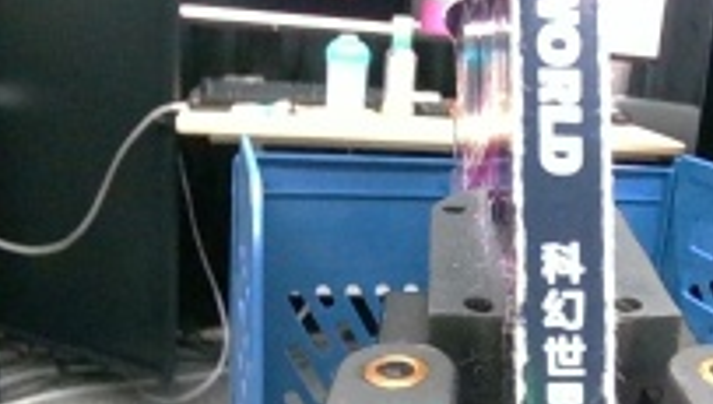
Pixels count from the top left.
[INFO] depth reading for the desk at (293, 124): 1.43 meters
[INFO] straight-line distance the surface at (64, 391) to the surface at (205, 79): 0.81 meters
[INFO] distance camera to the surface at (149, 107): 1.52 meters
